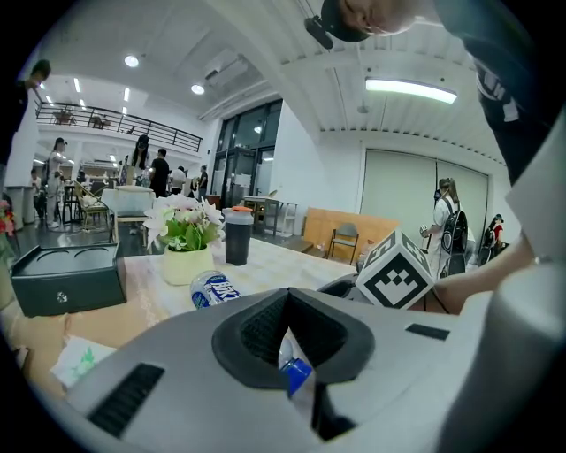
Q1. Point column 342, row 183 vs point column 248, row 134: is the first one farther from the camera? Reply YES or NO.
A1. NO

Q2. What's the spatial distance between point column 257, row 180 and point column 333, row 205? (Unit: centimetres)
A2. 264 cm

Q3. Check whether the distance from the camera to point column 350, row 224 is below 100 cm. Reply YES or NO.
A3. NO

Q4. What distance is point column 374, row 156 from the camera at? (Unit: centimetres)
A4. 255 cm

Q5. Camera-to-point column 333, row 205 range? (Unit: centimetres)
A5. 292 cm

Q6. What's the distance from my viewpoint to point column 257, row 180? (Unit: centimetres)
A6. 431 cm

Q7. What's the depth to point column 361, row 186? (Unit: centimetres)
A7. 263 cm

